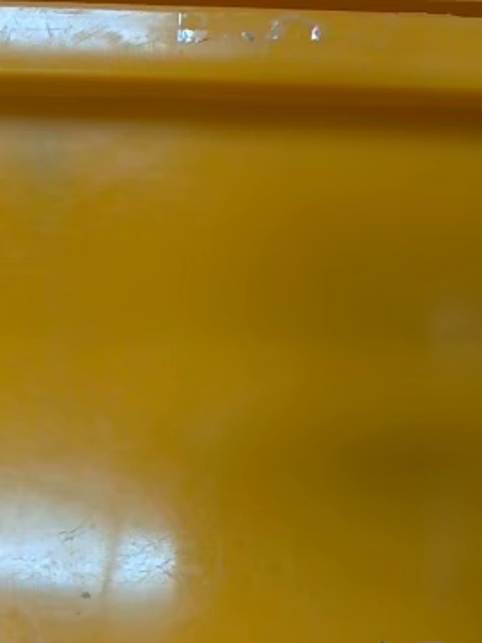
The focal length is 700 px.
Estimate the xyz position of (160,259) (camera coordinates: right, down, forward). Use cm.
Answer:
(-2.7, -2.0, 23.2)

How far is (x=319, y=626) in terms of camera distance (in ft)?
0.92

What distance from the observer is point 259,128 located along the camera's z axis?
0.722 ft

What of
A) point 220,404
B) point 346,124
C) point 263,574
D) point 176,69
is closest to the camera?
point 176,69

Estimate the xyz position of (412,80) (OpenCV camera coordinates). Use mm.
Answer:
(39, -54, 159)

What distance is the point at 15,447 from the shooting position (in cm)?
25.3

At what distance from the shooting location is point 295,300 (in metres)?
0.24

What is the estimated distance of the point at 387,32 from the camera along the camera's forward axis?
0.505 feet

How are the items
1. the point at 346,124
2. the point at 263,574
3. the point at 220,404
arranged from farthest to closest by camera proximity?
the point at 263,574
the point at 220,404
the point at 346,124

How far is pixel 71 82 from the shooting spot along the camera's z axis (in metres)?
0.16

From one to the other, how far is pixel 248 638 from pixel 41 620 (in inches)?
3.35

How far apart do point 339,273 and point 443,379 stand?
0.182ft

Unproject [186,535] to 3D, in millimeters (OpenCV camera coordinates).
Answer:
(-21, 83, 266)

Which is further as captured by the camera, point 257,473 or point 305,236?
point 257,473

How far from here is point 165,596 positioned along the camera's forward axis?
0.28 meters

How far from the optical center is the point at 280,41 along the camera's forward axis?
0.15 meters

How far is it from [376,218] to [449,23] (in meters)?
0.08

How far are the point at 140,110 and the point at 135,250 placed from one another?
0.146 feet

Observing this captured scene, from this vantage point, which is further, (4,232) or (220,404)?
(220,404)

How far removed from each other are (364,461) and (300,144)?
4.61 inches

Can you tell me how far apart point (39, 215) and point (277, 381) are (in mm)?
99

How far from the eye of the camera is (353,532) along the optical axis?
0.27m
